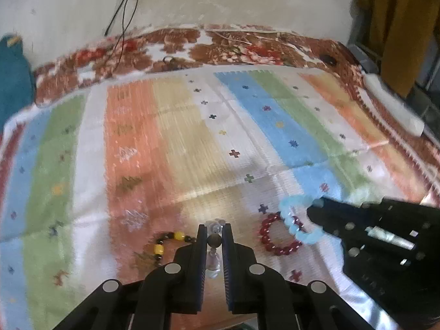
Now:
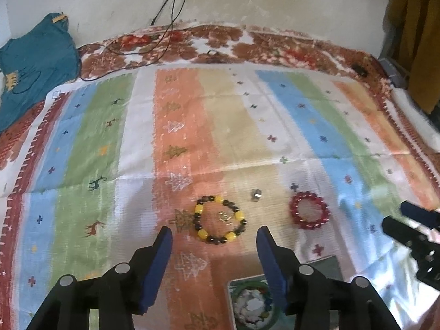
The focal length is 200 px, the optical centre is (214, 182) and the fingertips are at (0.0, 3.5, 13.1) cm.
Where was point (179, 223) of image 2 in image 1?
[140, 267]
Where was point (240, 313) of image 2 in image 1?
out of view
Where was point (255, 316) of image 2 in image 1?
out of view
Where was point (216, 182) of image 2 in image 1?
[175, 215]
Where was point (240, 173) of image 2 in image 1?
[201, 202]
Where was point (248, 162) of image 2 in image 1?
[209, 187]
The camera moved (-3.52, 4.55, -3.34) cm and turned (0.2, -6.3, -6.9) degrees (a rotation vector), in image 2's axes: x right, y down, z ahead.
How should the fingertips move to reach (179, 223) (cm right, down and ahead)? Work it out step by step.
Same point in image 1: (140, 267)
Lens distortion: too large to triangulate
Estimated depth ≈ 28.3 cm
Right of the camera = (x - centre x) × depth / focal length = (179 - 214) × 28.3 / 200 = -5.0 cm
Down from the camera = (y - centre y) × depth / focal length = (223 - 182) × 28.3 / 200 = 5.8 cm
Offset = (right, down, depth) - fingertips = (-5.0, 5.8, 28.3) - (0.0, 3.5, 13.1) = (-5.0, 2.3, 15.2) cm
Is that point where the fingertips would close? no
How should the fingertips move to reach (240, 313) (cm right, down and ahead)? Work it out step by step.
Same point in image 1: out of view, so can't triangulate
Estimated depth ≈ 21.0 cm
Right of the camera ≈ 3.3 cm
Down from the camera ≈ 16.4 cm
Offset = (right, down, depth) - fingertips = (3.3, 16.4, 21.0) - (0.0, 3.5, 13.1) = (3.3, 12.9, 7.9) cm
Is that point where the fingertips would close? no
